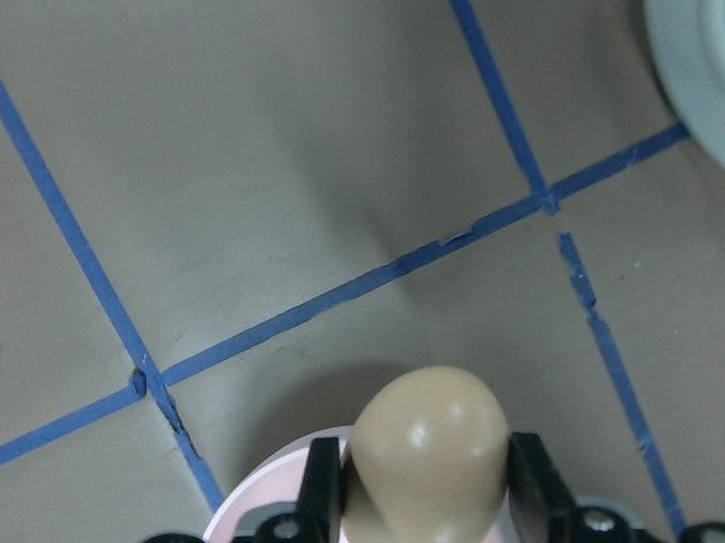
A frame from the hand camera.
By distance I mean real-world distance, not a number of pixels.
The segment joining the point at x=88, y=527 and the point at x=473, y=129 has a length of 31.4 centimetres.
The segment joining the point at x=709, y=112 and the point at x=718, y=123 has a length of 0.7 centimetres.
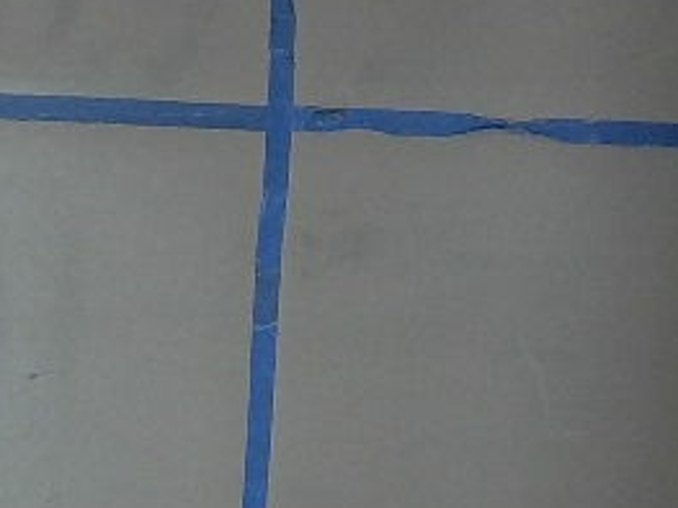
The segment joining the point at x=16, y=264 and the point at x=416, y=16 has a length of 18.5 centimetres.
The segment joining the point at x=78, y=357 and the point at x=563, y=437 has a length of 19.9 centimetres.
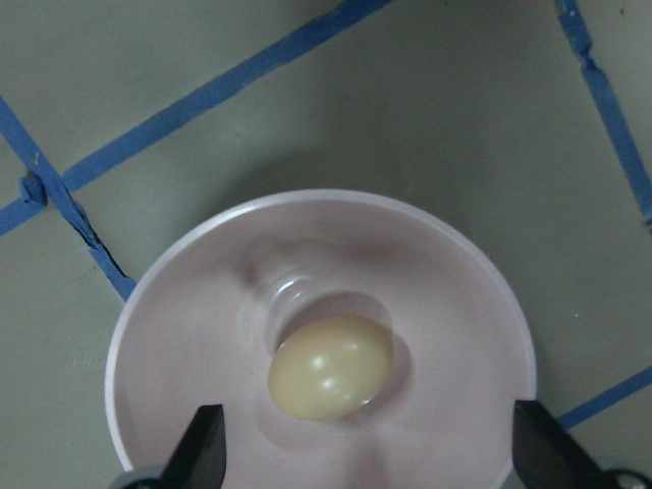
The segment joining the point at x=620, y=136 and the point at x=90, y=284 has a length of 26.1 centimetres.
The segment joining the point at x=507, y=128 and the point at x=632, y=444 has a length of 19.1 centimetres.
